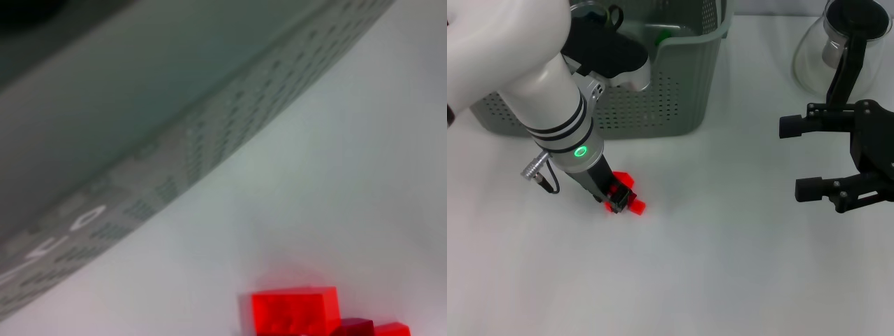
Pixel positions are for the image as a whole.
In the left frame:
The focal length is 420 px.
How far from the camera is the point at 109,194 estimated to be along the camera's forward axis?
90mm

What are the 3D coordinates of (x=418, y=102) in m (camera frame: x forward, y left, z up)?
(0.209, -0.097, 0.033)

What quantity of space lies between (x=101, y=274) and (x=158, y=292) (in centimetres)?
2.6

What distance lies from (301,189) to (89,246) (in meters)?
0.103

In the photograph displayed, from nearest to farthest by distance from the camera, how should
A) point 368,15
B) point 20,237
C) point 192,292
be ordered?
point 20,237 → point 368,15 → point 192,292

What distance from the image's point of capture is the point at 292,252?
0.195 meters

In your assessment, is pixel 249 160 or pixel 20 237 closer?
pixel 20 237

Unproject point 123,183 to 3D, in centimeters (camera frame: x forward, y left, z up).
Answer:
(9.0, 2.0, -0.3)

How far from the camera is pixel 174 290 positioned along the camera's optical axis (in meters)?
0.190

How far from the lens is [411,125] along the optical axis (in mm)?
207

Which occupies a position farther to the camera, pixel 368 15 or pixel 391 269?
pixel 391 269

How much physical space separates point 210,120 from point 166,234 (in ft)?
0.348

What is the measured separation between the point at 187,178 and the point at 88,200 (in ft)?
0.243

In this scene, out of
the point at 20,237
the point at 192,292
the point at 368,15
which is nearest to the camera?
the point at 20,237

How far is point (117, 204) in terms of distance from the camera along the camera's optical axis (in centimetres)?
10.5

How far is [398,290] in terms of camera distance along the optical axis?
0.195 meters

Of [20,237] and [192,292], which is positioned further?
[192,292]

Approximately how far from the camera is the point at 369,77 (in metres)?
0.209

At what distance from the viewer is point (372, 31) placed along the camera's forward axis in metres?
0.212

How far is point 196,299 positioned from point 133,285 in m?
0.028

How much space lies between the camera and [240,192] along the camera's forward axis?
19.7 centimetres

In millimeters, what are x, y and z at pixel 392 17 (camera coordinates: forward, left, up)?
(214, -86, 76)
